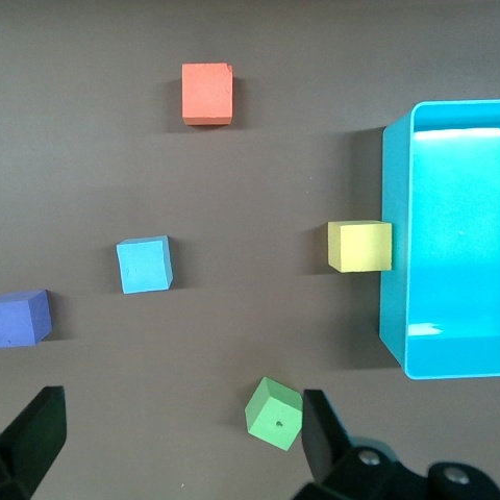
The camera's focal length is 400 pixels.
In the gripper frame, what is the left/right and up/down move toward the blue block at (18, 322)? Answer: 23.6 centimetres to the left and 7.1 centimetres down.
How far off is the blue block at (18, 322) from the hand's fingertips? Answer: About 42.4 centimetres.
